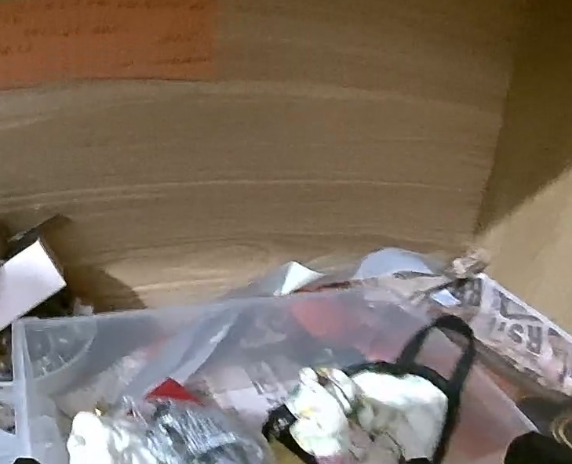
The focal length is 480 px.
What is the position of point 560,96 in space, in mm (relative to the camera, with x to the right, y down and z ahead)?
(268, -145, 404)

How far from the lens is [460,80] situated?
433 millimetres

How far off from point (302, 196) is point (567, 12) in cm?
33.0

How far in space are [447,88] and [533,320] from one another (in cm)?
24.5

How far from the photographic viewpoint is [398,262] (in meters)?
0.49

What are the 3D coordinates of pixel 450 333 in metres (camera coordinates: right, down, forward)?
(0.108, 0.061, 0.296)

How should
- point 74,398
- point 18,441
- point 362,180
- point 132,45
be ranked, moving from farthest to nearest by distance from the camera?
point 362,180, point 132,45, point 74,398, point 18,441

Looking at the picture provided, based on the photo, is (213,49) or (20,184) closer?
(20,184)

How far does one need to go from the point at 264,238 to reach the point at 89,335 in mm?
194

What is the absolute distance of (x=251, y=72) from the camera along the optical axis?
0.35m

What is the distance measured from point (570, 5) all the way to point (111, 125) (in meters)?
0.43

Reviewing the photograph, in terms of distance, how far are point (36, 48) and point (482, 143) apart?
1.378ft

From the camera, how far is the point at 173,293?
1.309 feet

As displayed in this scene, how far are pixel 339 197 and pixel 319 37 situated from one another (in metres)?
0.14

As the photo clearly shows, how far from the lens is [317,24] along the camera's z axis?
0.35 meters

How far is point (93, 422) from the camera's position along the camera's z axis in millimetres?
187

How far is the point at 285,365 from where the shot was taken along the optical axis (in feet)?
1.17

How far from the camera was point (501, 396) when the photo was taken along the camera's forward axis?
0.25m

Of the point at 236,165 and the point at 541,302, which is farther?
the point at 541,302

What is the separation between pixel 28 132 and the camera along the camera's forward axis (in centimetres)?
29.4

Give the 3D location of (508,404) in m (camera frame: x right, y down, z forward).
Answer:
(0.132, 0.092, 0.246)

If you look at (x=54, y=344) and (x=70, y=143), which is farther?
(x=70, y=143)

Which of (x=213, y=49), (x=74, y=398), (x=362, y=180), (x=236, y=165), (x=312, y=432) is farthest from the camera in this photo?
(x=362, y=180)
